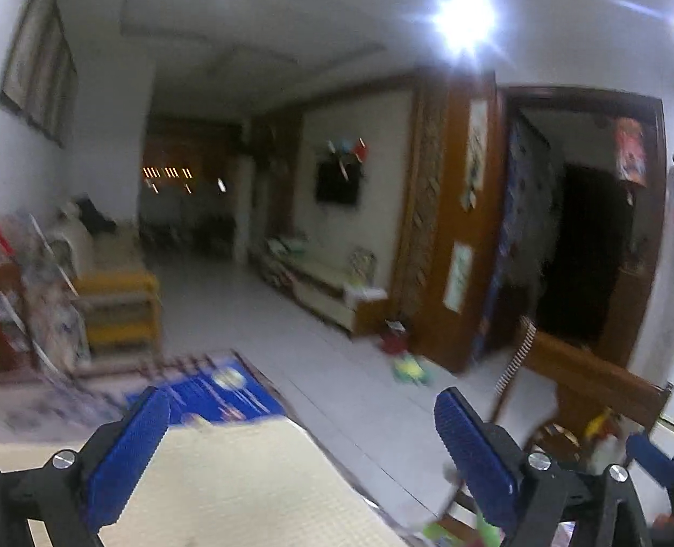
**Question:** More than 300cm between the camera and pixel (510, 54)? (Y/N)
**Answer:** N

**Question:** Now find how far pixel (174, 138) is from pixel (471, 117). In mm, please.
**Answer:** The distance is about 4509mm.

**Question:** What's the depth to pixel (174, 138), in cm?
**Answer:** Depth: 461.2cm.

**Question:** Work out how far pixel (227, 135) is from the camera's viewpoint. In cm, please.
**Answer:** Its depth is about 511.7cm.

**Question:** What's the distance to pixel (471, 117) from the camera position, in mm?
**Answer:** It's roughly 2089mm from the lens.

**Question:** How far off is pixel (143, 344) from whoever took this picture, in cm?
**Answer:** Somewhere near 196.9cm.

